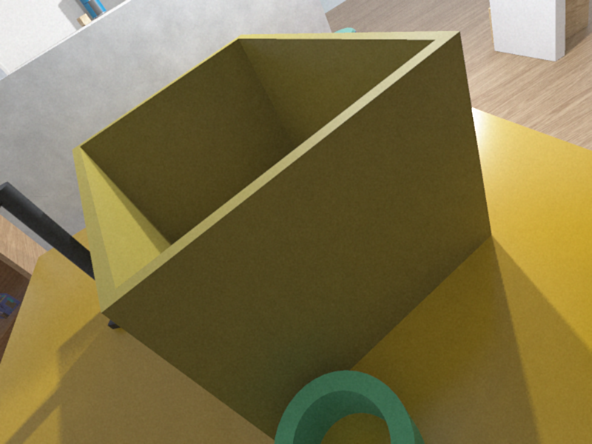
Operator: Seen from the camera, which is farther off, the spot at pixel (229, 125) or the spot at pixel (412, 138)?
Robot: the spot at pixel (229, 125)
Operator: Tell me the depth offset from the spot at pixel (359, 151) to the spot at pixel (268, 162). Use meters.
Robot: 0.412 metres
Operator: Distance to the spot at pixel (491, 203) exceeds distance to the spot at pixel (346, 38) by how much in meters?
Robot: 0.069 metres
Operator: How far from the camera would you say the spot at pixel (128, 96) is in meters?
Robot: 0.838 metres
